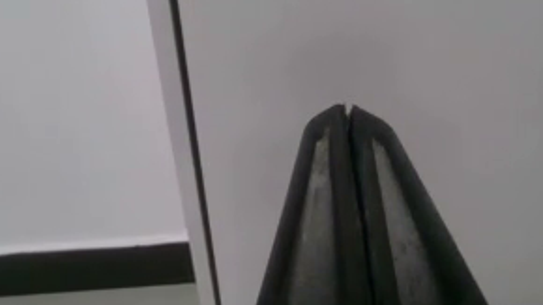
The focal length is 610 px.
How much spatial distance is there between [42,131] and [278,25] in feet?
1.434

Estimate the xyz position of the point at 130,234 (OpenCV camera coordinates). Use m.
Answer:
(-0.162, 0.095, 0.713)

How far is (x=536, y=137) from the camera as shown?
0.976 ft

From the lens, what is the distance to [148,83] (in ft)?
1.913

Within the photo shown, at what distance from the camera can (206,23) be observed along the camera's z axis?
241 mm

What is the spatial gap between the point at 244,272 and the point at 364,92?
0.124 m

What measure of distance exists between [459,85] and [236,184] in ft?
0.370

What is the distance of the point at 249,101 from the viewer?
0.267 meters

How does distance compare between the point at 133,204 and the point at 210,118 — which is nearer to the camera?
the point at 210,118

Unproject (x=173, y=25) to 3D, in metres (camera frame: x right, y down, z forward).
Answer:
(-0.038, -0.049, 0.239)

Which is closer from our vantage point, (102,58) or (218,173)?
(218,173)

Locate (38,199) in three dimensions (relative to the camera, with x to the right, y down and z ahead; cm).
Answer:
(-25.0, 5.1, 67.2)

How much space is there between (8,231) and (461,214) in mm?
546

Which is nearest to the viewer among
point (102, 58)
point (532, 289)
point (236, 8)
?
point (236, 8)

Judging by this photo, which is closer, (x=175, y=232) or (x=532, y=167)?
(x=532, y=167)

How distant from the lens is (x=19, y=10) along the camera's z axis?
1.754 feet

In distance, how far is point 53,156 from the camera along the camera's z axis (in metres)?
0.636

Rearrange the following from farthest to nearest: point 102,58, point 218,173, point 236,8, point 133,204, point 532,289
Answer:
point 133,204
point 102,58
point 532,289
point 218,173
point 236,8

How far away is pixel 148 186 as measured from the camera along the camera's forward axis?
2.194 ft

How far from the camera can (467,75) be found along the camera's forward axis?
27.0 centimetres

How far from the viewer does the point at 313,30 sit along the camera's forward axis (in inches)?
9.80

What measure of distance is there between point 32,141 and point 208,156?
40.2cm

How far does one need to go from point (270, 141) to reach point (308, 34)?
0.056 metres
